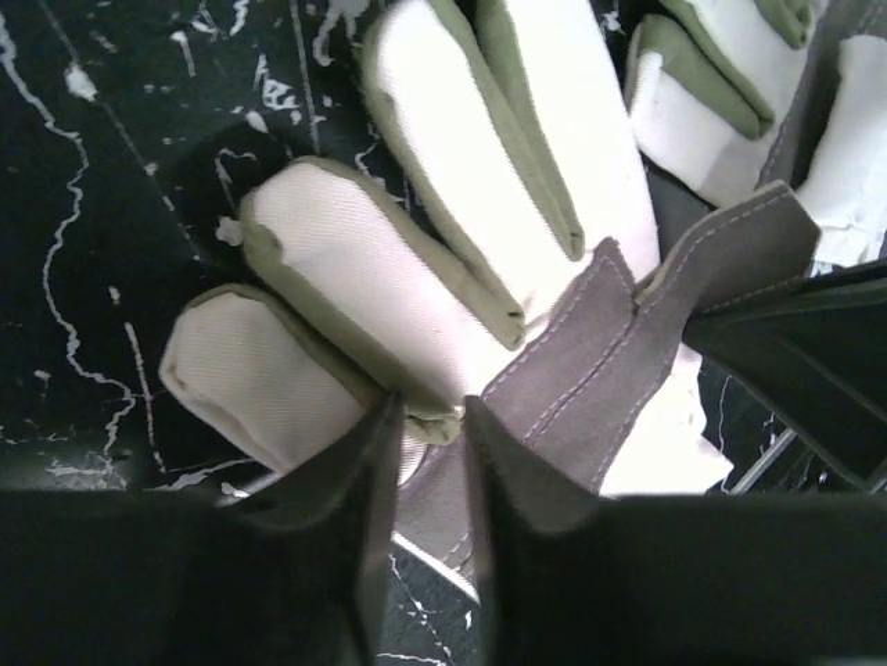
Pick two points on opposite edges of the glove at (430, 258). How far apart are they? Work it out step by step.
Actual size ≈ 13.6 cm
Opposite edges: (271, 468), (599, 36)
Size in pixels = √((599 - 271)² + (468 - 36)²) = 542 px
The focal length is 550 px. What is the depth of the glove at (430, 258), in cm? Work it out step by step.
Depth = focal length × actual size / size in pixels = 550 × 13.6 / 542 = 13.8 cm
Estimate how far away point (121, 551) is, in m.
0.032
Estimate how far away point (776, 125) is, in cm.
20.5
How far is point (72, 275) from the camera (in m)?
0.103
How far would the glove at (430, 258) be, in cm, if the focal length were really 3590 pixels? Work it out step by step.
Depth = focal length × actual size / size in pixels = 3590 × 13.6 / 542 = 90.1 cm
